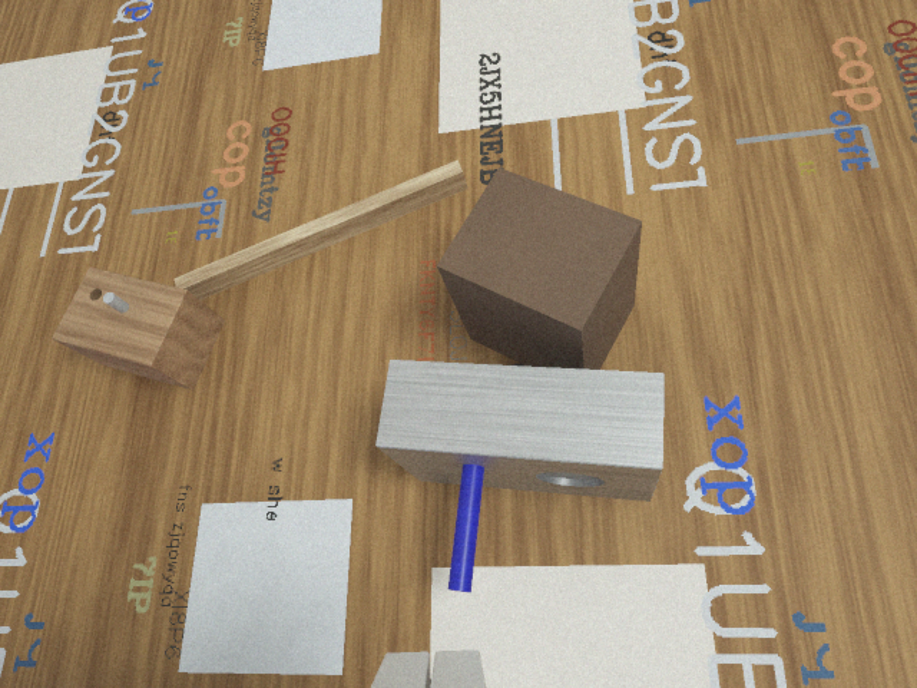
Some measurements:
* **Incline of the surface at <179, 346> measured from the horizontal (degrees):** 90
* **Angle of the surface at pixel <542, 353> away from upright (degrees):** 0
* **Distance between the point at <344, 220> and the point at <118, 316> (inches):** 5.3
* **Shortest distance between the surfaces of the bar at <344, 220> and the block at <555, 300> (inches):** 2.3
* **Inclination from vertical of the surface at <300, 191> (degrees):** 90
